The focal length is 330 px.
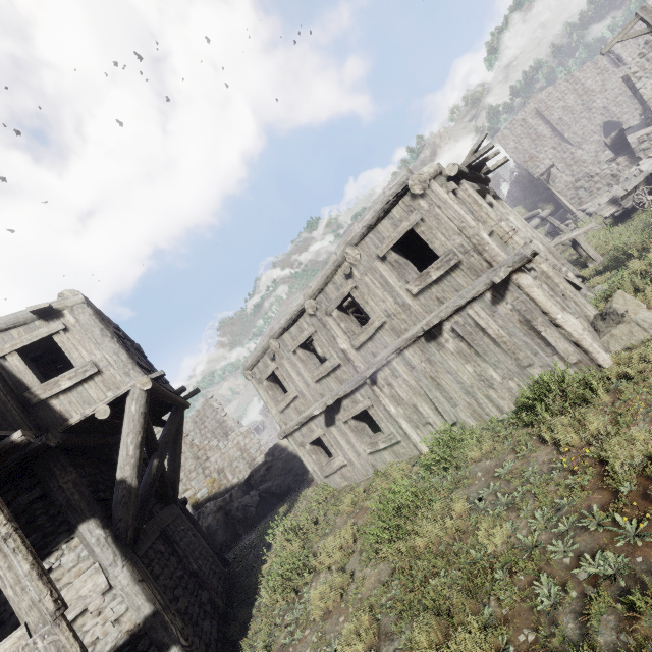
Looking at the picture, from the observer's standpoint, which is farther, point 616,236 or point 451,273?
point 616,236

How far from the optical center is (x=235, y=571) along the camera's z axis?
11414mm

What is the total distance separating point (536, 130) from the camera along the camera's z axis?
40969mm

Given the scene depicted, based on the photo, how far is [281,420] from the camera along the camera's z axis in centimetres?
1204

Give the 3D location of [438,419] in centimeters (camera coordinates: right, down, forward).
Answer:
(288, 239, 835)

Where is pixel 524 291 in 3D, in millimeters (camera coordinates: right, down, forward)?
(3956, -681, 6508)

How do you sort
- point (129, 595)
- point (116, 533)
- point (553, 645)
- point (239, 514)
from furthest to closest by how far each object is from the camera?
1. point (239, 514)
2. point (116, 533)
3. point (129, 595)
4. point (553, 645)

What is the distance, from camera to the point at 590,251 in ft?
42.0

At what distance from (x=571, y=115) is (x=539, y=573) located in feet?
172

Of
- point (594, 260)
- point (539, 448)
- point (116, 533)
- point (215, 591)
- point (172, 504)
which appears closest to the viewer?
point (539, 448)

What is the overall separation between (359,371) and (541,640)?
6568 millimetres

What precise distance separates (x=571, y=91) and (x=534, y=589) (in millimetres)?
53169

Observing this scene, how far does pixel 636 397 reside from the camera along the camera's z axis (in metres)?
4.92

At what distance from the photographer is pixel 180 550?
862 cm

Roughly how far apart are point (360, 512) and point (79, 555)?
237 inches

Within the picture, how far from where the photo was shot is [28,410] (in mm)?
6910

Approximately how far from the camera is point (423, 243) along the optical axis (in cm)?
940

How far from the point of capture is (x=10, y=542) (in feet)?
14.6

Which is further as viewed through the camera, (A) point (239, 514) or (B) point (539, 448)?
(A) point (239, 514)

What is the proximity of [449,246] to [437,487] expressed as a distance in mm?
5043

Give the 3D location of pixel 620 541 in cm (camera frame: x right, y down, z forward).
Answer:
(309, 226, 341)

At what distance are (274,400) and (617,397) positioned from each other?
9.48m

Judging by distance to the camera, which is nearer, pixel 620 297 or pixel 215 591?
pixel 620 297
